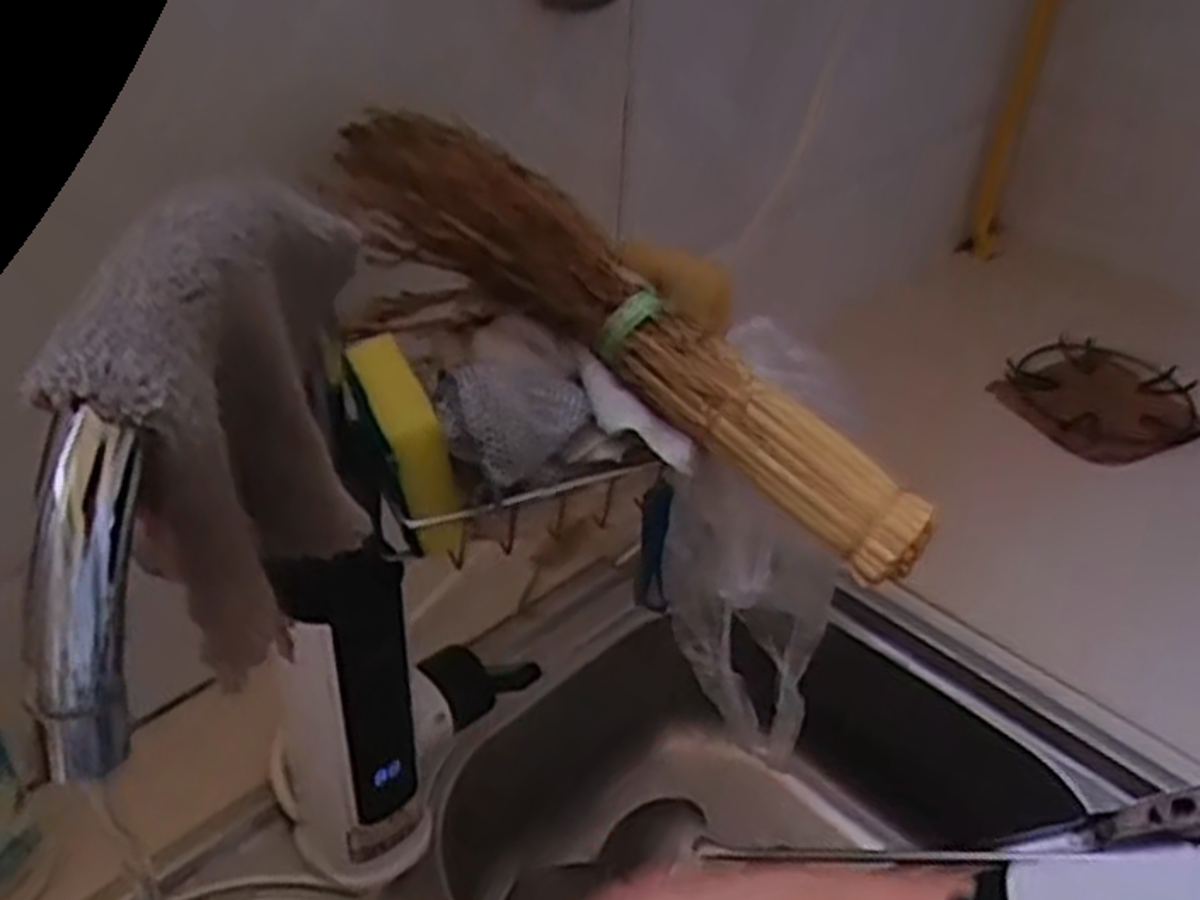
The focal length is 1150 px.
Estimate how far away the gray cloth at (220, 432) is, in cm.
31.6
